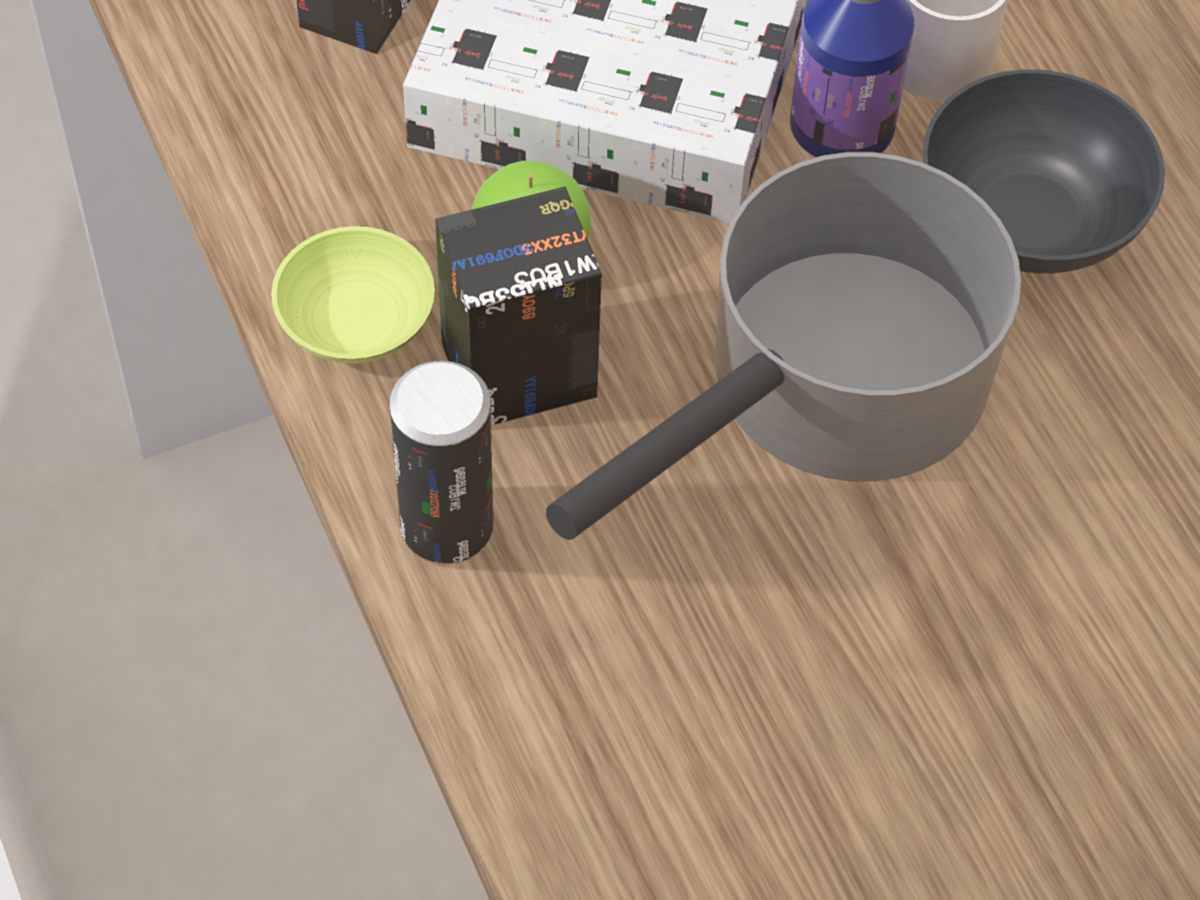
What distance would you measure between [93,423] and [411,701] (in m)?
1.239

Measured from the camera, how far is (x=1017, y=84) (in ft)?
5.247

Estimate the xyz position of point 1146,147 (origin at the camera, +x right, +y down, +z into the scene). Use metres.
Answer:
(0.334, -0.185, 1.574)

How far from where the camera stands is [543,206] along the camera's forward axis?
4.723ft

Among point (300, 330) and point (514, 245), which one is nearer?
point (514, 245)

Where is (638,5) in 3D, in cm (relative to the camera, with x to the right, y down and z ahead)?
(2.4, -27.7, 160.5)

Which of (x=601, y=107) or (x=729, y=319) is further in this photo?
(x=601, y=107)

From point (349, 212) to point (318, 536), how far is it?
955 mm

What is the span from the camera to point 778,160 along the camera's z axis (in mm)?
1619

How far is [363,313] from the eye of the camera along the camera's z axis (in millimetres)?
1545

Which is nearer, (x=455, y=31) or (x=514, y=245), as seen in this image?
(x=514, y=245)

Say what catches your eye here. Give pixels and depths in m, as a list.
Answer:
- bowl (353,294): 1.552 m
- mug (952,45): 1.603 m

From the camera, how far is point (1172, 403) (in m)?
1.528

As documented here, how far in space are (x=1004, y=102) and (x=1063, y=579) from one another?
0.324 metres

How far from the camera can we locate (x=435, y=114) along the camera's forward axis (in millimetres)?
1582

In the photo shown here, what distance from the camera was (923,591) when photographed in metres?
1.456

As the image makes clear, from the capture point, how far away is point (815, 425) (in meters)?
1.451

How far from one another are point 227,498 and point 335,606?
0.164m
